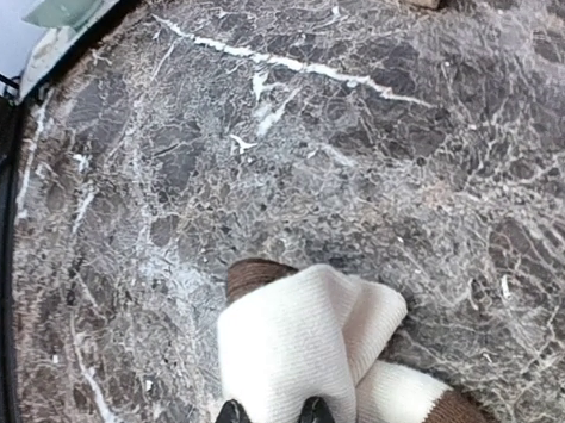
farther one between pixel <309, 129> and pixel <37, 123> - pixel <37, 123>
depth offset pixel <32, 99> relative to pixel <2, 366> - 211mm
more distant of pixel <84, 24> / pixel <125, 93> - pixel <84, 24>
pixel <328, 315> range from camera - 92mm
